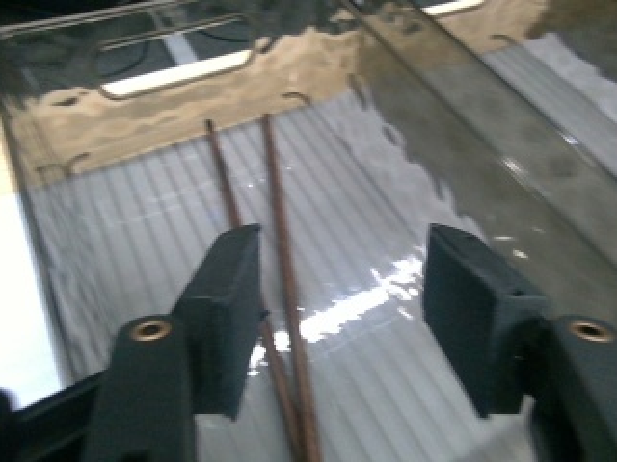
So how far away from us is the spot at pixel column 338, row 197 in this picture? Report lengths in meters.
0.229 m.
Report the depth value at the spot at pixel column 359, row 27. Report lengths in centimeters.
It's roughly 20.3 cm from the lens.
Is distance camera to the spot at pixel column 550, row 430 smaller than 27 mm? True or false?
False.
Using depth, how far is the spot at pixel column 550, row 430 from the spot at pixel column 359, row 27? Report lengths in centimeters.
They're about 19.0 cm apart.
